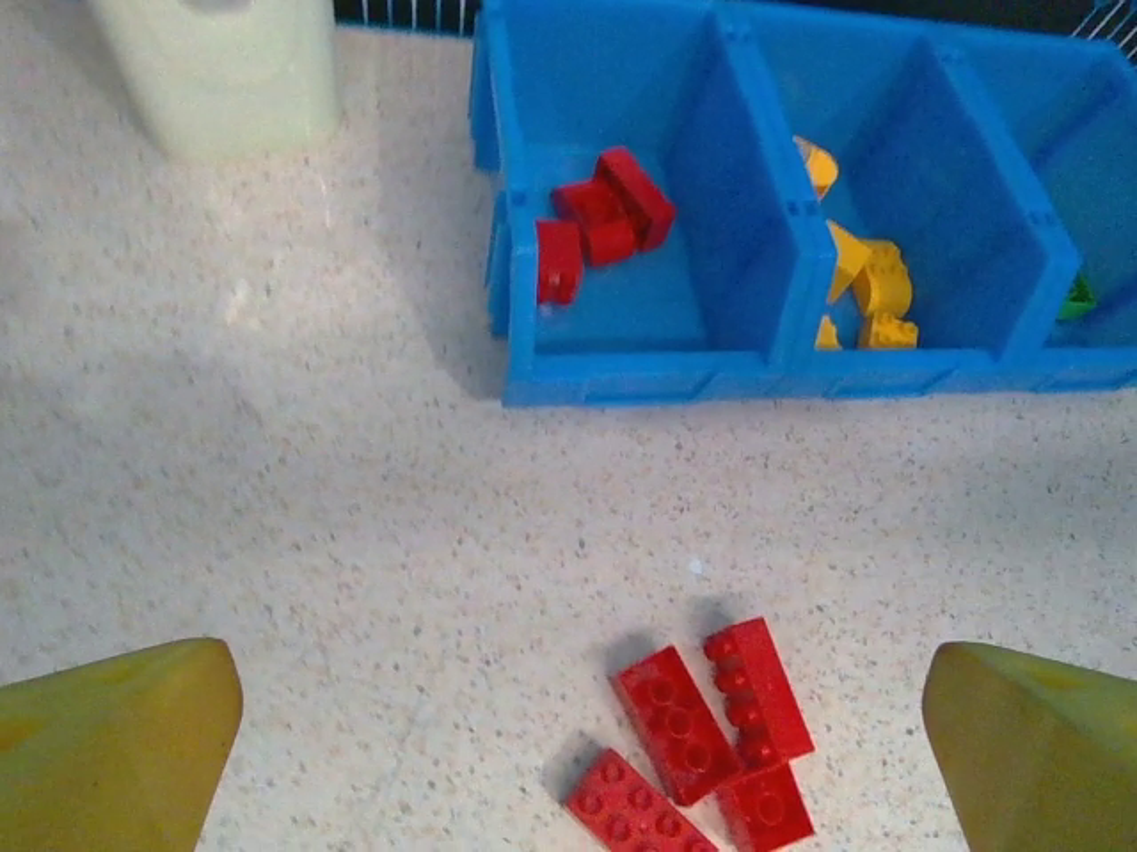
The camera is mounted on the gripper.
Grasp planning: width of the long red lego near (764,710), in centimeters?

About 3.1 centimeters.

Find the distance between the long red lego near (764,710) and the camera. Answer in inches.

About 12.5 inches.

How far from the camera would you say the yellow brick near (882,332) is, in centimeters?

About 44.4 centimeters.

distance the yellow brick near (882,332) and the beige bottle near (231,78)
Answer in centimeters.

About 42.1 centimeters.

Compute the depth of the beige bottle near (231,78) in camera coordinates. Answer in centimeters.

About 39.1 centimeters.

